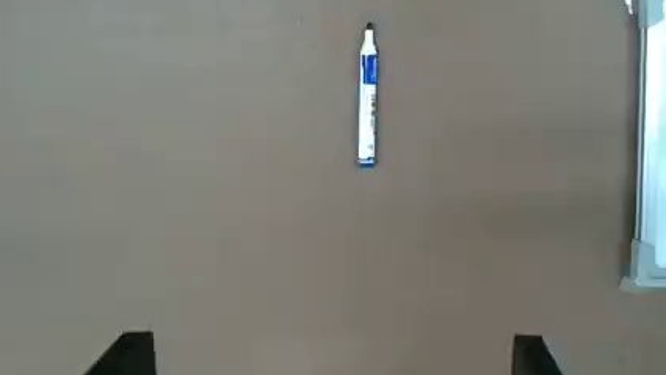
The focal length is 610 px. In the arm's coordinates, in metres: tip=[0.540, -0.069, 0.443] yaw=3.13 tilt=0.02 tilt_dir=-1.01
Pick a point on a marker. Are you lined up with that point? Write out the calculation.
Marker: pixel (369, 52)
Going straight down, the gripper lands at: (374, 151)
Offset right in the picture ~ -0.004 m
Offset up in the picture ~ 0.095 m
Picture right, in the arm's axes = (cos(yaw), sin(yaw)) = (cos(3.13), sin(3.13)) = (-1.000, 0.012)
Picture up, in the arm's axes = (-sin(yaw), cos(yaw)) = (-0.012, -1.000)
Move = offset right * picture right + offset up * picture up = -0.004 * (-1.000, 0.012) + 0.095 * (-0.012, -1.000) = (0.003, -0.095) m
Target = tip + move = (0.540, -0.069) + (0.003, -0.095) = (0.543, -0.164) m
Length of the move = sqrt(0.003**2 + (-0.095)**2) = 0.095 m
Lined up (within 0.02 m)? 0.095 >= 0.02, so no
